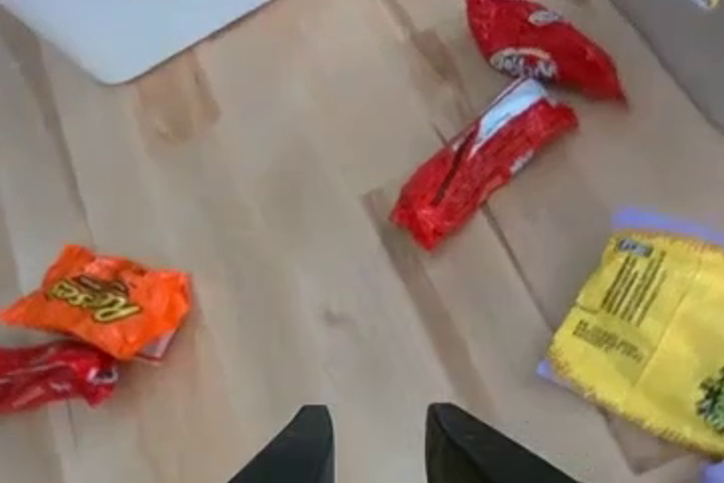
So how long's the red candy located at 484,157? Use centimetres. Round it. Digits only. 8
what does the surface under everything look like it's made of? wood, or something wood-look
How about the red candy located at 484,157, does it exceed 5.2 centimeters across? Yes or no? No.
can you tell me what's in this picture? a robot gripper is over a light surface with some red and orange wrapped candies, a yellow and purple item on the right, and part of a white object in the top left corner.
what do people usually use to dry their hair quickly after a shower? a hair dryer
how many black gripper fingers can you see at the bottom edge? two
Give the 3D distance separating the thing located at 692,337 and the red candy located at 484,157. Use centimetres. Round it. Digits only. 10
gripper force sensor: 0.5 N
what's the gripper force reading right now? the gripper force sensor reads 0.5 N.
